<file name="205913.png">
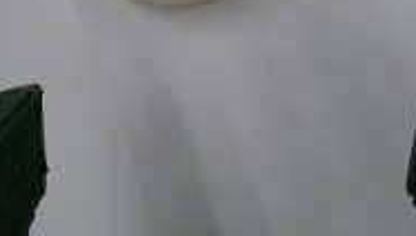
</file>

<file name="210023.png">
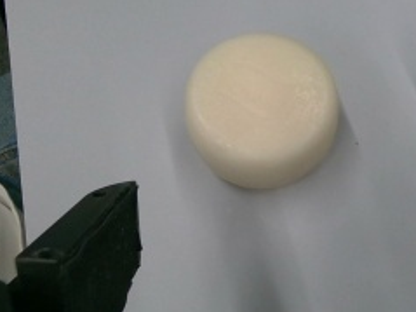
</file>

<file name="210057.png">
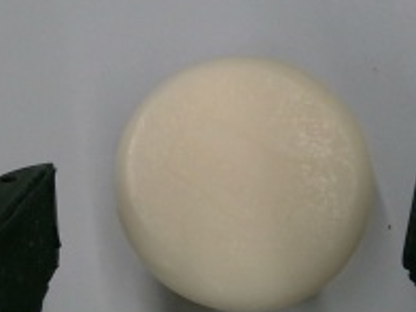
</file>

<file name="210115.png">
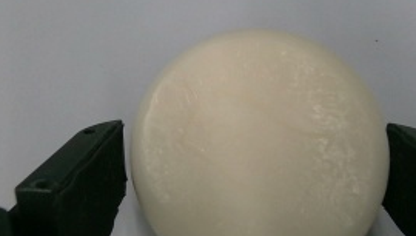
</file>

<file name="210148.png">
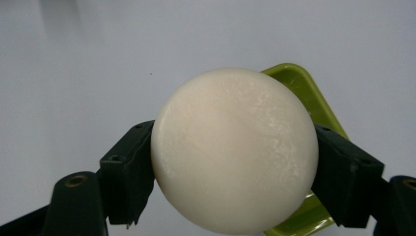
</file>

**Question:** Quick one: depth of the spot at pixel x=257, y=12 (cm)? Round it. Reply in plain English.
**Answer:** Looks like 25 cm.

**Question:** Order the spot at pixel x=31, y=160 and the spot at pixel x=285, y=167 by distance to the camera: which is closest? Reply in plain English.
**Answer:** Closer: the spot at pixel x=285, y=167

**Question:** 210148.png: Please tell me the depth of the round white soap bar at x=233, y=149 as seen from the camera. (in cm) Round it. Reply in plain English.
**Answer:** I'd estimate 6 cm.

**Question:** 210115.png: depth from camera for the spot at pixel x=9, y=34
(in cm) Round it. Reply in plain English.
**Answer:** 13 cm from the camera.

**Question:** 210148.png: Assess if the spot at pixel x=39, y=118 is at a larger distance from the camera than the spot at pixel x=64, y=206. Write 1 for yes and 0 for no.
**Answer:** 1

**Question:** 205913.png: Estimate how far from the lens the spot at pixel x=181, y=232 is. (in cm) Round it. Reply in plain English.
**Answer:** I'd say 16 cm.

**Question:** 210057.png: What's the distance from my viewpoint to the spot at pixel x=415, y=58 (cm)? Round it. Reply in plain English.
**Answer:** Roughly 16 cm.

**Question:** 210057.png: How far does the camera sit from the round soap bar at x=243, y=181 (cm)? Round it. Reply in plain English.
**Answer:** Depth: 11 cm.

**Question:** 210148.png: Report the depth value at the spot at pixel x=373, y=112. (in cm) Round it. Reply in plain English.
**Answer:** Depth: 21 cm.

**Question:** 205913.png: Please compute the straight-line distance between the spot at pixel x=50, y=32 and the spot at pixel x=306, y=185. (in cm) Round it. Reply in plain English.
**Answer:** It's about 11 cm.

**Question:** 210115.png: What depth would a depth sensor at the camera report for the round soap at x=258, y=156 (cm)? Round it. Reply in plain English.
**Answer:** That's 8 cm.

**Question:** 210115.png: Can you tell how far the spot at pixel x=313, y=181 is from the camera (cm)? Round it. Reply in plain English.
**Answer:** It's 7 cm away.

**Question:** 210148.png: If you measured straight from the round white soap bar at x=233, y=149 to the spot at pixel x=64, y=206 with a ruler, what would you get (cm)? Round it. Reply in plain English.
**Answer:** Best guess: 5 cm.

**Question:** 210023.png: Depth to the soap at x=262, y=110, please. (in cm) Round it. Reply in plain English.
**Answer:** 15 cm or so.

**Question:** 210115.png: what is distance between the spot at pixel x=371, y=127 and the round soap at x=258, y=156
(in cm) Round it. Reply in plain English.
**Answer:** Somewhere around 3 cm.

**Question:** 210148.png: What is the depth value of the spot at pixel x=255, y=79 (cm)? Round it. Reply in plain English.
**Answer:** It's about 7 cm away.

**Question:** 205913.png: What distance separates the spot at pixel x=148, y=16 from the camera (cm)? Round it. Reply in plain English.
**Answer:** Close to 18 cm.

